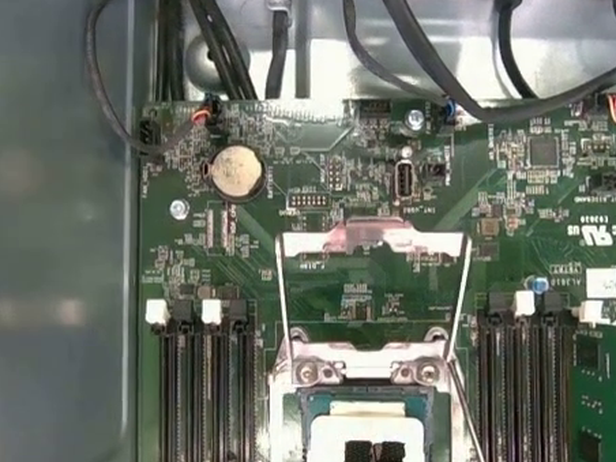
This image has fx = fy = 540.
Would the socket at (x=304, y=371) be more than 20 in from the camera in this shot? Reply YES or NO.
NO.
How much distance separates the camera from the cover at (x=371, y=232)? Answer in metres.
0.213
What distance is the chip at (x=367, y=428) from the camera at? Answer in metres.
0.197
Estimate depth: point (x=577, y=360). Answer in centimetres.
19.3
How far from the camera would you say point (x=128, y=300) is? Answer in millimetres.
212
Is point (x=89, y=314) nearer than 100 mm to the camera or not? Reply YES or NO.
NO.
